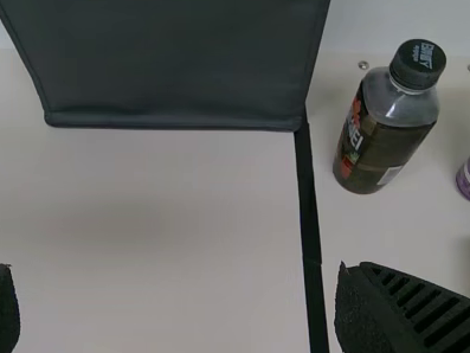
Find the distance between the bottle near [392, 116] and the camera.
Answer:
It's 398 mm away.
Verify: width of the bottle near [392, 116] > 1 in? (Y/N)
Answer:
Y
